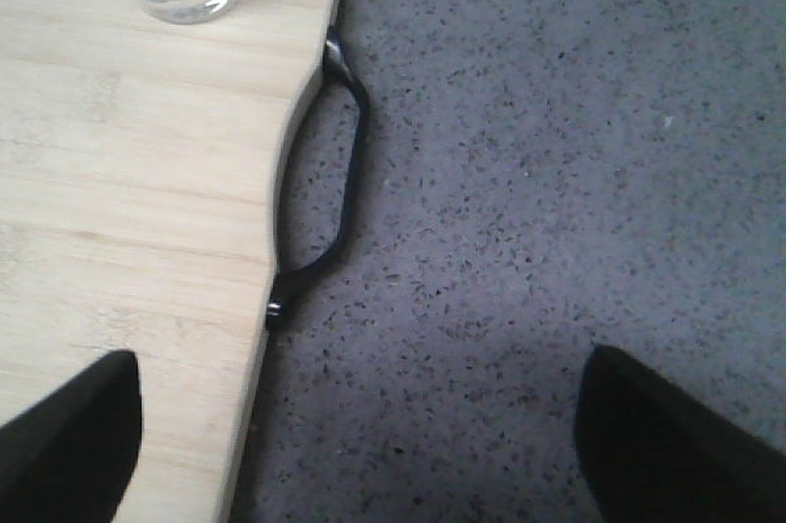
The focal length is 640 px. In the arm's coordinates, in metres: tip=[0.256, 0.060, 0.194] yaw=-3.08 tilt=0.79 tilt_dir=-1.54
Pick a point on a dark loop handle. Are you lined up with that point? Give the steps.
Dark loop handle: at (291, 282)
Going straight down, the gripper lands at: (367, 441)
Offset right in the picture ≈ -0.022 m
Offset up in the picture ≈ 0.045 m
Picture right, in the arm's axes = (cos(yaw), sin(yaw)) = (cos(-3.08), sin(-3.08)) = (-0.998, -0.062)
Picture up, in the arm's axes = (-sin(yaw), cos(yaw)) = (0.062, -0.998)
Move = offset right × picture right + offset up × picture up = -0.022 × (-0.998, -0.062) + 0.045 × (0.062, -0.998) = (0.025, -0.044) m
New position = tip + move = (0.256, 0.060) + (0.025, -0.044) = (0.281, 0.016) m
Distance to move = √(0.025² + (-0.044)²) = 0.051 m
Lined up (within 0.02 m)? 0.051 ≥ 0.02, so no
